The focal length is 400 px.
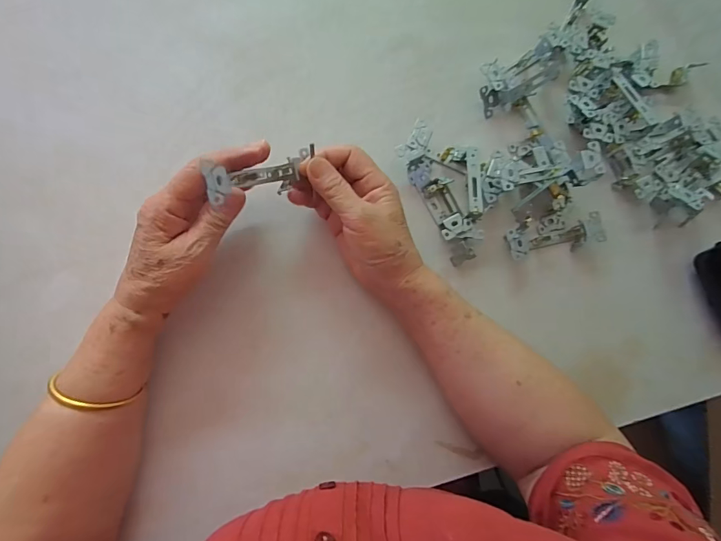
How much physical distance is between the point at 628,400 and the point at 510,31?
42.6cm

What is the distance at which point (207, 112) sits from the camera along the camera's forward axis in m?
0.411

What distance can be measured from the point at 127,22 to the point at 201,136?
5.61 inches

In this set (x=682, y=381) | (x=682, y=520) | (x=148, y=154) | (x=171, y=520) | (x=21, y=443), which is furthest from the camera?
(x=682, y=381)

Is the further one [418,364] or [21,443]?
[418,364]

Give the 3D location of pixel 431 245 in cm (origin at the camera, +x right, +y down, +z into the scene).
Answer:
(7.5, -2.6, 42.7)

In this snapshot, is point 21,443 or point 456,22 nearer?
point 21,443

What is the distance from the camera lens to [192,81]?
41.3 cm

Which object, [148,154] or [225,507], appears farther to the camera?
[148,154]

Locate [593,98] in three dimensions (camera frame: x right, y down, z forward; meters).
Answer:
(0.251, -0.185, 0.438)

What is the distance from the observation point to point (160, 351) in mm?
357

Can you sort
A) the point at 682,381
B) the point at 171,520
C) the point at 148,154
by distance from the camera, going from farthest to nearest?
the point at 682,381 → the point at 148,154 → the point at 171,520

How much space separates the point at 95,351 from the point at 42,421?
5.7cm

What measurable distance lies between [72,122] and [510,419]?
496 millimetres

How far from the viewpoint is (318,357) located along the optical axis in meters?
0.384

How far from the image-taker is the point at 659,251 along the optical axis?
0.450 metres

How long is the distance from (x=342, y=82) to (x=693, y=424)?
90.3 centimetres

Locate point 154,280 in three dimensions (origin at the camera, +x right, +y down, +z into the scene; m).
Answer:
(-0.155, 0.008, 0.303)

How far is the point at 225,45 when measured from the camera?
420 millimetres

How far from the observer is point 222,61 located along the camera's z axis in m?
0.418

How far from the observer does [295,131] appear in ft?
1.367

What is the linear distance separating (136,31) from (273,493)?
471mm

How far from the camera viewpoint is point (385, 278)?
341mm
